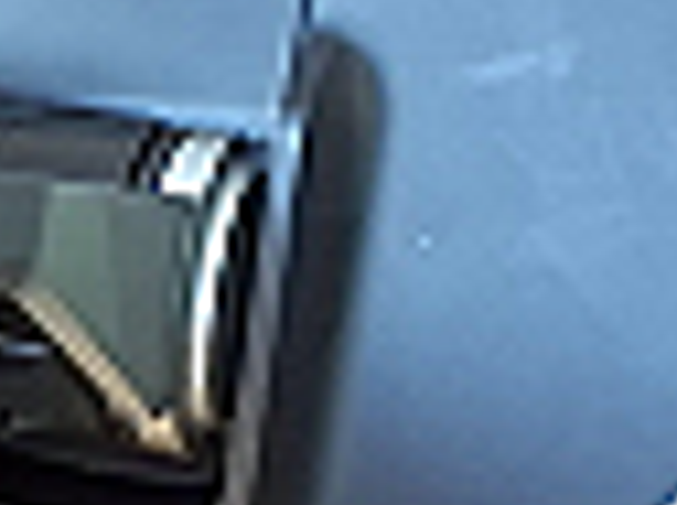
1. By what amount is the spot at pixel <359, 80> deeper than the spot at pixel <26, 188> (cm)? Round it. Reply in plain English.
Depth-wise, the spot at pixel <359, 80> exceeds the spot at pixel <26, 188> by 16 cm.
2. the depth at the spot at pixel <252, 198> (cm)? Round it. Reply in plain English.
The spot at pixel <252, 198> is at a depth of 36 cm.
3. camera to the spot at pixel <467, 478> distance pls
(in cm) Round it. Reply in plain English.
The distance between the camera and the spot at pixel <467, 478> comes out to 38 cm.
4. Find the real distance, not the image one, between the spot at pixel <252, 198> and the spot at pixel <359, 80>. (in cm) Round it. Reply in plain English.
The spot at pixel <359, 80> lies at a distance from the spot at pixel <252, 198> of about 7 cm.
5. distance from camera to the spot at pixel <231, 252> (cm)? Round it. Reply in plain English.
In this image, the depth of the spot at pixel <231, 252> is roughly 35 cm.
